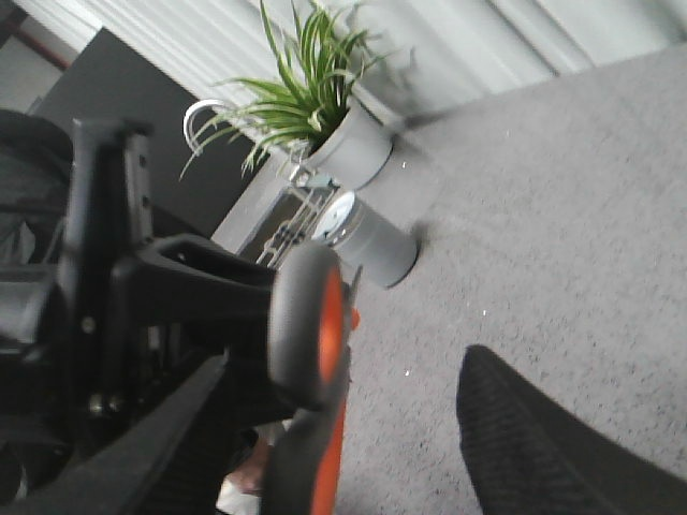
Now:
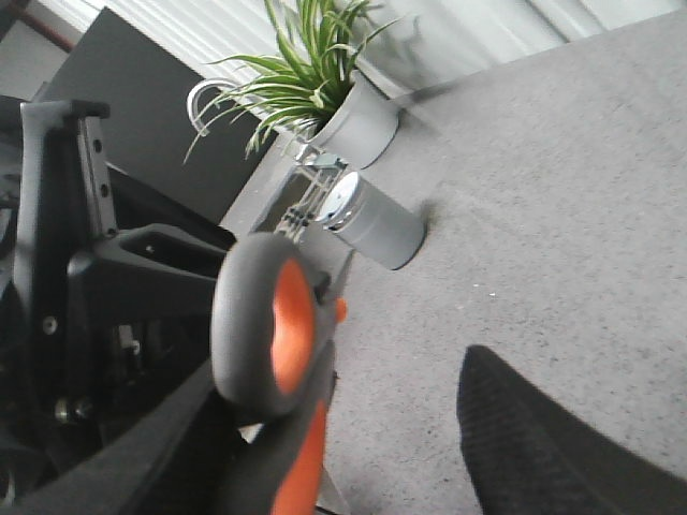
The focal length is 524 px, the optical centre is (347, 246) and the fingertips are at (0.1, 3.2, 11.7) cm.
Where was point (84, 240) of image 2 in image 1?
[125, 246]
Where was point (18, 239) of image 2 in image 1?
[65, 244]
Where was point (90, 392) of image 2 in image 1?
[123, 387]
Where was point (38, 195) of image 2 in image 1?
[87, 204]
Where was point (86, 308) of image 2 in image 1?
[131, 308]
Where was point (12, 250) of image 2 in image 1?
[50, 255]
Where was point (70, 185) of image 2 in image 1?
[114, 195]
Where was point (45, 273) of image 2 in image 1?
[89, 275]
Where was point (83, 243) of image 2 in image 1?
[125, 248]
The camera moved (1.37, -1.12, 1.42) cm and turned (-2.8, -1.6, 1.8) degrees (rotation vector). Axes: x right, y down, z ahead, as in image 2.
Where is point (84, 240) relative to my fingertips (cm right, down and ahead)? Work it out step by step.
Match in image 1: (125, 246)
Lens distortion: small
Without the rotation = (125, 246) rotated by (2.8, 1.6, -1.8) degrees = (142, 227)
Parallax in x = 142 - 84 = 58 px
Pixels from centre = 142 - 347 = -205 px
Depth = (focal length * move right - pixels from centre * move ahead) / parallax = (524 * 1.37 - (-205) * 1.42) / 58 = (717.88 - (-291.1)) / 58 = 1008.98 / 58 = 17.4 cm
Right of the camera = (x - centre x) * depth / focal length = (84 - 347) * 17.4 / 524 = -8.7 cm
Down from the camera = (y - centre y) * depth / focal length = (240 - 246) * 17.4 / 524 = -0.2 cm
Offset = (right, down, depth) - fingertips = (-8.7, -0.2, 17.4) - (0.1, 3.2, 11.7) = (-8.8, -3.4, 5.7) cm
Is that point where the fingertips would close? no
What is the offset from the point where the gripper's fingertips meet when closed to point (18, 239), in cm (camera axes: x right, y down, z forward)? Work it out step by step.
Match in image 1: (65, 244)
Lens distortion: small
Without the rotation = (65, 244) rotated by (2.8, 1.6, -1.8) degrees = (83, 227)
Parallax in x = 83 - 18 = 65 px
Pixels from centre = 83 - 347 = -264 px
Depth = (focal length * move right - pixels from centre * move ahead) / parallax = (524 * 1.37 - (-264) * 1.42) / 65 = (717.88 - (-374.88)) / 65 = 1092.76 / 65 = 16.8 cm
Right of the camera ~ -10.4 cm
Down from the camera ~ -0.2 cm
Offset = (right, down, depth) - fingertips = (-10.4, -0.2, 16.8) - (0.1, 3.2, 11.7) = (-10.5, -3.4, 5.1) cm
Is that point where the fingertips would close? no
